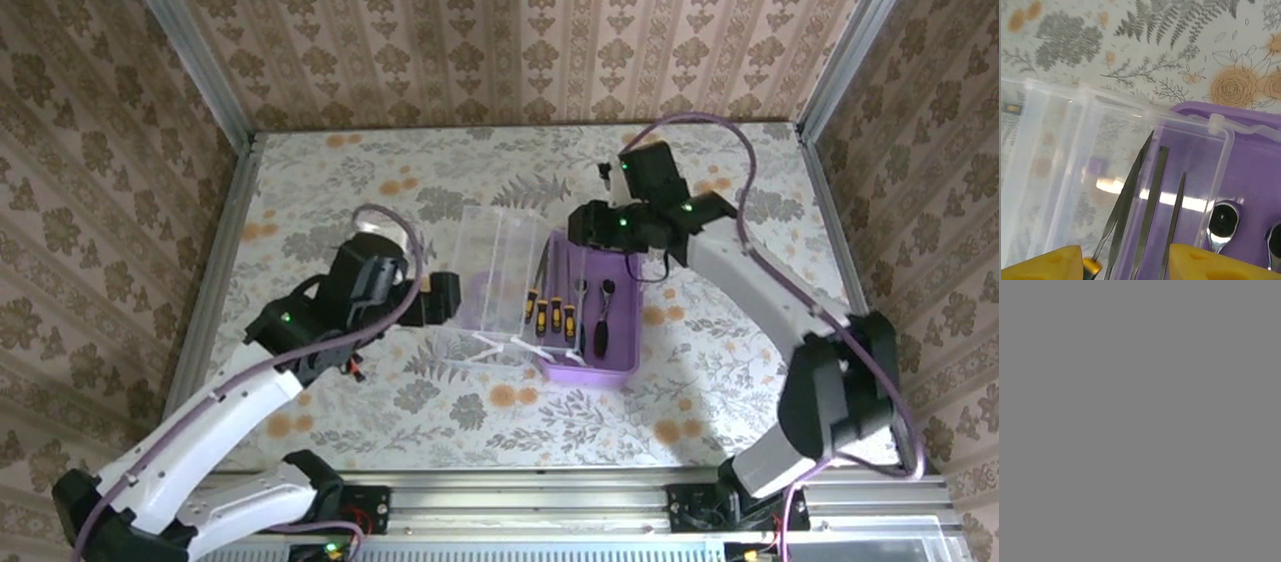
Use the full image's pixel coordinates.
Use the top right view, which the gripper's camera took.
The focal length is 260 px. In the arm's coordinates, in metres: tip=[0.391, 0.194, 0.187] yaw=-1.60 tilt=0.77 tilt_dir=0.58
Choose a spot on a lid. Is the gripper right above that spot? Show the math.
Lid: at (1042, 179)
Where the gripper would land: (1193, 229)
Error right in the picture ≈ -0.116 m
Error up in the picture ≈ 0.039 m
Picture right, in the arm's axes = (cos(yaw), sin(yaw)) = (cos(-1.60), sin(-1.60)) = (-0.029, -1.000)
Picture up, in the arm's axes = (-sin(yaw), cos(yaw)) = (1.000, -0.029)
Move = error right × picture right + error up × picture up = -0.116 × (-0.029, -1.000) + 0.039 × (1.000, -0.029) = (0.042, 0.115) m
Target = tip + move = (0.391, 0.194) + (0.042, 0.115) = (0.433, 0.309) m
Distance to move = √(0.042² + 0.115²) = 0.122 m
Lined up (within 0.02 m)? 0.122 ≥ 0.02, so no
